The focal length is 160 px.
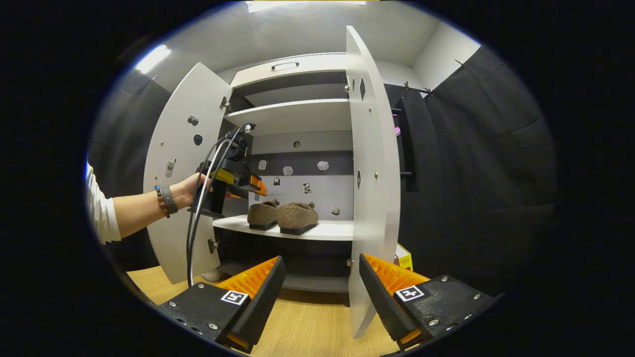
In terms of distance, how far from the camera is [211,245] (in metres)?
0.435

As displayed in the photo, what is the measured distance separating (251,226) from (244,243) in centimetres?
32.3

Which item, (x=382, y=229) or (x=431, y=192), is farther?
(x=431, y=192)

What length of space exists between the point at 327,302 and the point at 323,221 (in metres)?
0.383

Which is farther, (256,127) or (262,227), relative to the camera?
(256,127)

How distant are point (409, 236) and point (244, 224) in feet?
2.595

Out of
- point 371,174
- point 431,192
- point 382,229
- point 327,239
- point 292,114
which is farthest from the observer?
point 431,192

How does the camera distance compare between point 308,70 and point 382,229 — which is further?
point 308,70

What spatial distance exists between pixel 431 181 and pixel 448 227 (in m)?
0.328

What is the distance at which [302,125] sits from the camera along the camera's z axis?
64.7 centimetres

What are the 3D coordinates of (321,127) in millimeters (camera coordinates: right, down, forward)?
(14, -285, 678)

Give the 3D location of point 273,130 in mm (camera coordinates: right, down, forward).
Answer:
(-216, -282, 693)

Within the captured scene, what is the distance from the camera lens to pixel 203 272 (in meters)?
0.358

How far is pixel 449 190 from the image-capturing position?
67.2 centimetres

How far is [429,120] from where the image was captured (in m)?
0.786

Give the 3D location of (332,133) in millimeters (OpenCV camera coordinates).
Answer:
(65, -265, 722)

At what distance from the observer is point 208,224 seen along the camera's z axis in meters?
0.438

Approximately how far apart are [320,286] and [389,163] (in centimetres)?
49.8

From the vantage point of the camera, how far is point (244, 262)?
510 millimetres

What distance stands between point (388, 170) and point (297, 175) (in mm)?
618

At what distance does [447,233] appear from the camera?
0.640 metres

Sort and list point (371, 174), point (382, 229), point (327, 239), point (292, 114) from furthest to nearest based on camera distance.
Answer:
point (292, 114), point (327, 239), point (371, 174), point (382, 229)

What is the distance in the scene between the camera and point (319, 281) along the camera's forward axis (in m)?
0.447
